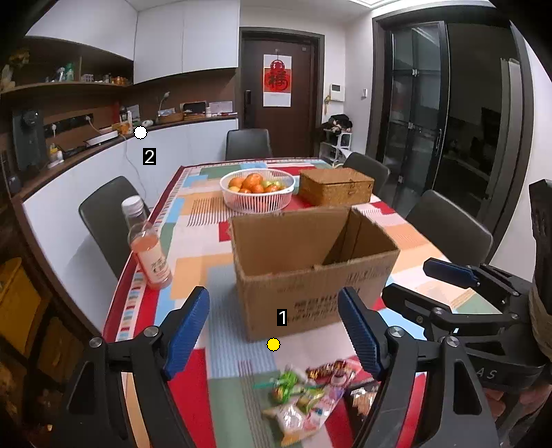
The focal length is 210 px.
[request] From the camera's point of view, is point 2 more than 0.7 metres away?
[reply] yes
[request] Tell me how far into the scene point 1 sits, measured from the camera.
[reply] ~0.31 metres
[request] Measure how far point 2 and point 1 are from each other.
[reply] ~1.92 metres
